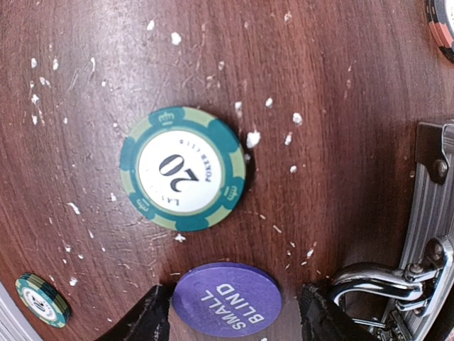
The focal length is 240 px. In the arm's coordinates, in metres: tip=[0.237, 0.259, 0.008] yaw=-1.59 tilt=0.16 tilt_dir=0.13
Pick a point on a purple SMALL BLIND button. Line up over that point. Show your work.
Purple SMALL BLIND button: at (224, 300)
Going straight down, the gripper lands at: (235, 297)
Error right in the image ≈ -0.004 m
Error up in the image ≈ 0.002 m
Image right, in the arm's axes = (cos(yaw), sin(yaw)) = (cos(-1.59), sin(-1.59)) = (-0.019, -1.000)
Image up, in the arm's axes = (-sin(yaw), cos(yaw)) = (1.000, -0.019)
Move = error right × image right + error up × image up = -0.004 × (-0.019, -1.000) + 0.002 × (1.000, -0.019) = (0.002, 0.004) m
Goal = tip + move = (0.237, 0.259) + (0.002, 0.004) = (0.239, 0.263) m
Length of the move = √(0.002² + 0.004²) = 0.004 m
Lined up already (within 0.02 m)? 0.004 < 0.02, so yes
